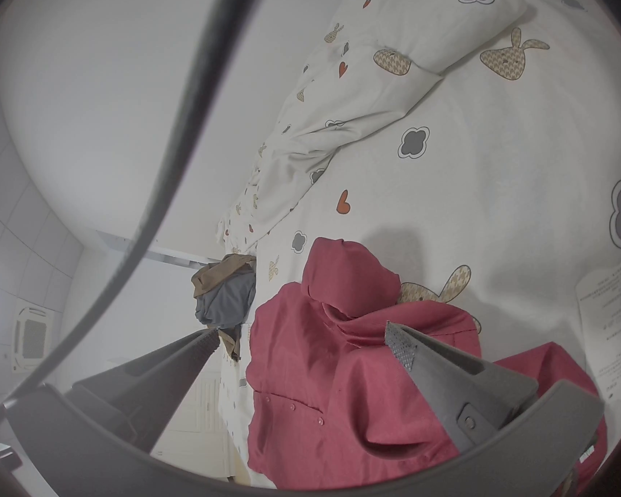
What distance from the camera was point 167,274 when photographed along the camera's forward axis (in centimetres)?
250.5

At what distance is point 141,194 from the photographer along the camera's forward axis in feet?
3.62

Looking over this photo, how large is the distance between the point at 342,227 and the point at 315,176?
171 millimetres

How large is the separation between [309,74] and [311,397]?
0.80 metres

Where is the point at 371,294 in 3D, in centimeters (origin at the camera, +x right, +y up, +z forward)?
(4.8, -3.6, 14.2)

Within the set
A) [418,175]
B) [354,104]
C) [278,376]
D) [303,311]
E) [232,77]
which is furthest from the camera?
[232,77]

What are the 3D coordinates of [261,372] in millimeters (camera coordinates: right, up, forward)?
(-121, -312, 415)

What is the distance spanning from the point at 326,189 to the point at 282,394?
0.41 metres

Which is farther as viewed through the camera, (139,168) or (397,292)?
(139,168)

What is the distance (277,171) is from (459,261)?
421mm

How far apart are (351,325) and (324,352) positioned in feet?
0.47

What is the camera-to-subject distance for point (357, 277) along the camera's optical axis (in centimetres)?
14.3

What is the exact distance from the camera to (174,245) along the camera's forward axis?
1840 mm

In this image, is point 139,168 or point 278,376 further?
point 139,168

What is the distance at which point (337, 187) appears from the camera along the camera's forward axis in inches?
12.66

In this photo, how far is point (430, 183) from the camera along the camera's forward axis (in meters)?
0.17

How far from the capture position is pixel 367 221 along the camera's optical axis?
9.52 inches

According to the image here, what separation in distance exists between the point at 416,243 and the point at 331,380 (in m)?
0.20

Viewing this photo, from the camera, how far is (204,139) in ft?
2.66

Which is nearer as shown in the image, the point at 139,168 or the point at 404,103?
the point at 404,103

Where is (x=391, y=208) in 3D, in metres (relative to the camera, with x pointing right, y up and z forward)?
(0.096, 0.047, 0.210)

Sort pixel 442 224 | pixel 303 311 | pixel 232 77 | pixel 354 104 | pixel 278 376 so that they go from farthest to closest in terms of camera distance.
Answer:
pixel 232 77 > pixel 278 376 > pixel 303 311 > pixel 354 104 > pixel 442 224

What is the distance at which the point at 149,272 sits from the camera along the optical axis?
2.35 meters
